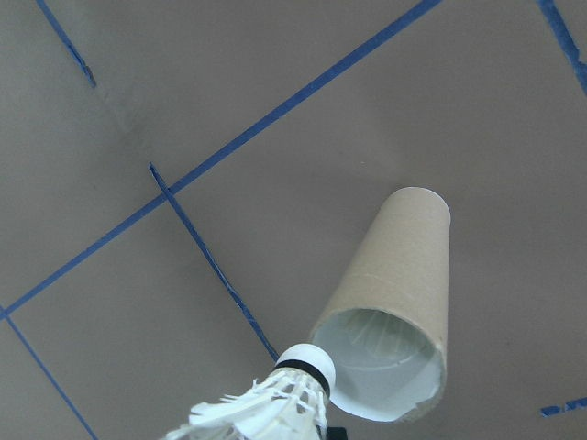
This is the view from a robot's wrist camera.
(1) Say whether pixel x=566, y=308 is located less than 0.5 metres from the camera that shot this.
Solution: Yes
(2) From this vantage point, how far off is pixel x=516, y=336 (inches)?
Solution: Seen from the camera, pixel x=516, y=336 lies at a depth of 11.0 inches.
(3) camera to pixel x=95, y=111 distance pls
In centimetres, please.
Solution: The depth of pixel x=95, y=111 is 33.9 centimetres.
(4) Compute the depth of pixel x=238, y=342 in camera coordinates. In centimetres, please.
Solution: The camera sees pixel x=238, y=342 at a depth of 35.3 centimetres.
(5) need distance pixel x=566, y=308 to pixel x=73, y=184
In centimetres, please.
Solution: Pixel x=73, y=184 lies at a distance from pixel x=566, y=308 of about 37.5 centimetres.
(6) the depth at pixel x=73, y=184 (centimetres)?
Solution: Pixel x=73, y=184 has a depth from the camera of 36.2 centimetres.
